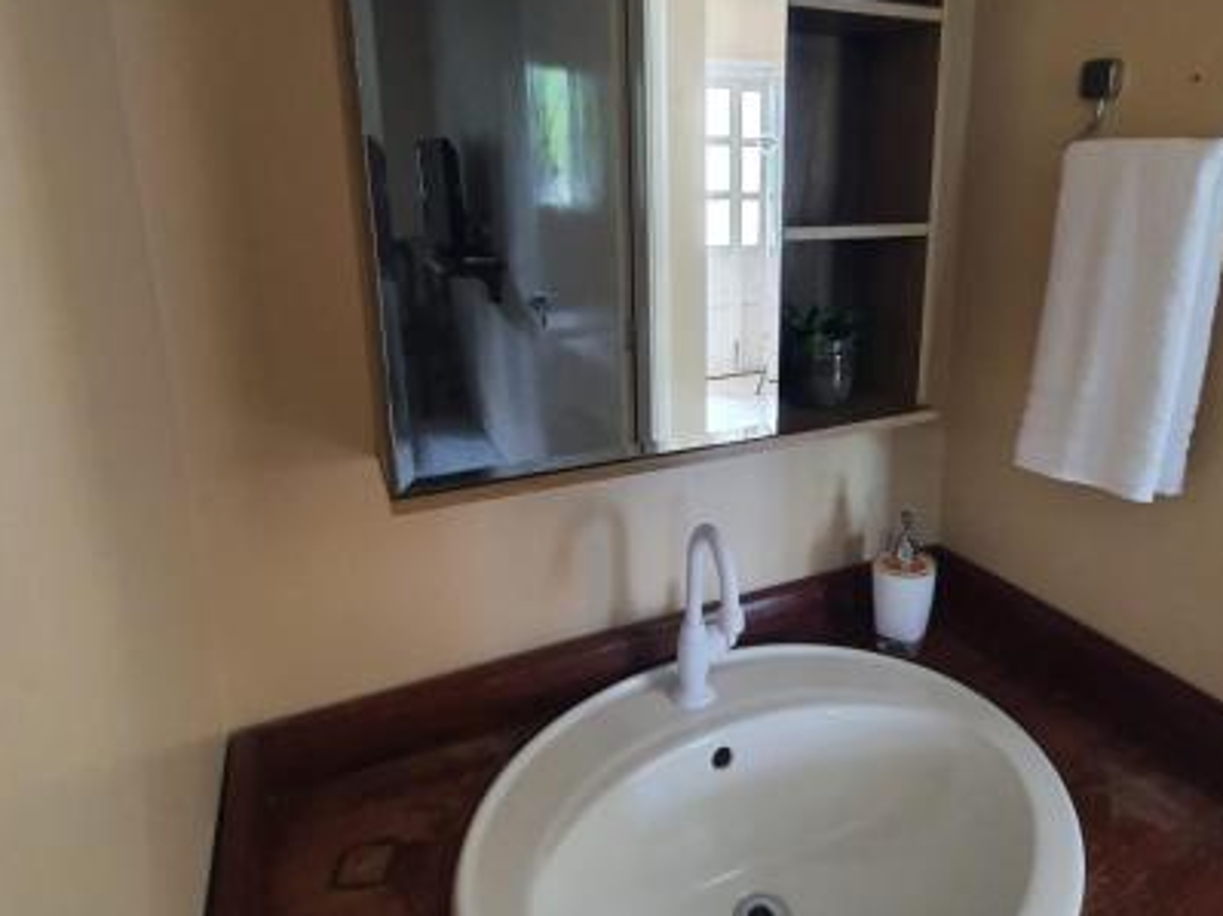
Q1. Depth reading at the white hanging towel? A rough figure will do.
A1. 84 cm

Q2. Depth reading at the wall-mounted mirror? A rough figure will do.
A2. 81 cm

Q3. Depth reading at the surface at x=326, y=605? A rough figure will do.
A3. 83 cm

